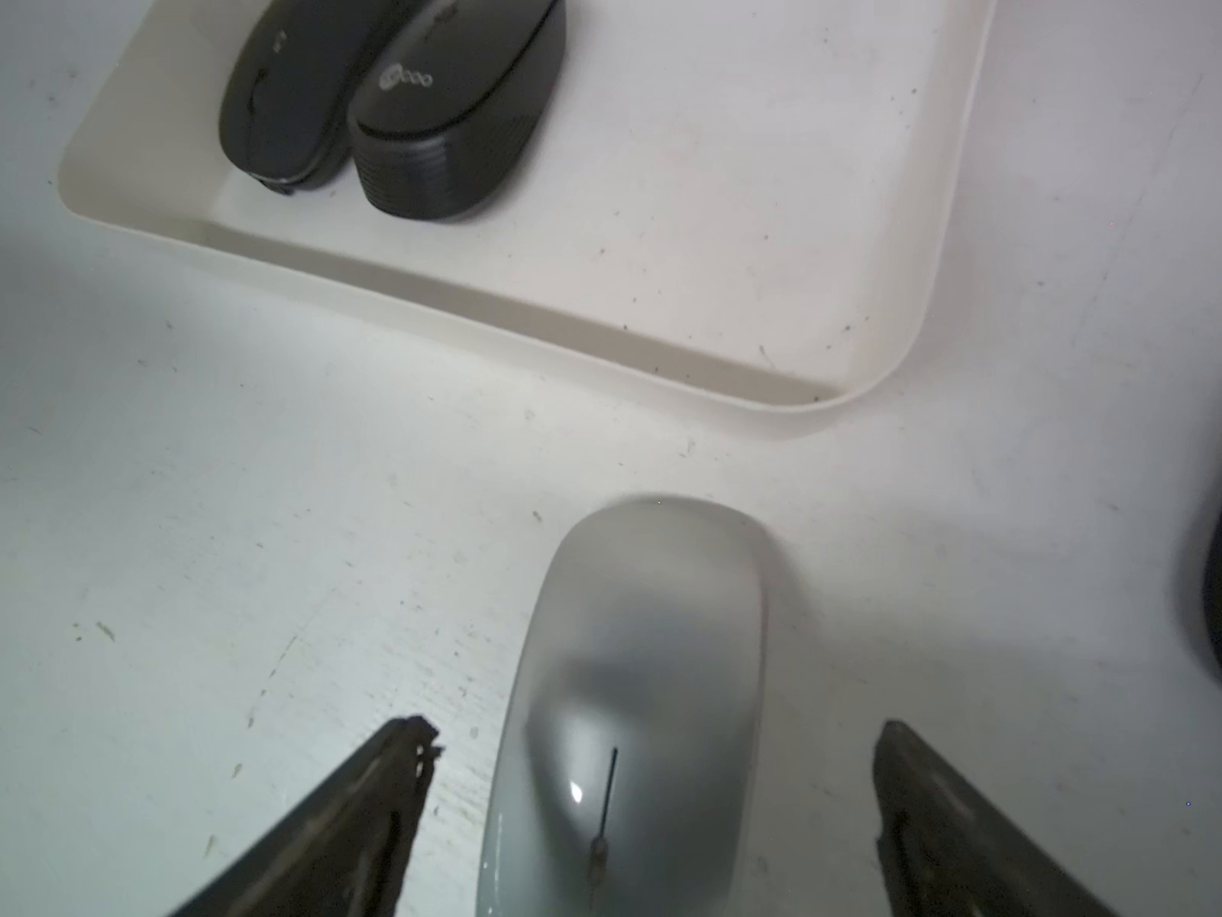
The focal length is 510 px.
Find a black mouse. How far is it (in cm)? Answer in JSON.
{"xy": [454, 93], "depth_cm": 16.1}
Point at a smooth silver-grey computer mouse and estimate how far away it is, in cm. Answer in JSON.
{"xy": [622, 785], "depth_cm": 10.4}
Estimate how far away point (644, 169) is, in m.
0.173
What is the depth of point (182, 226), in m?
0.208
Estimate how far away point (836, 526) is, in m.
0.135
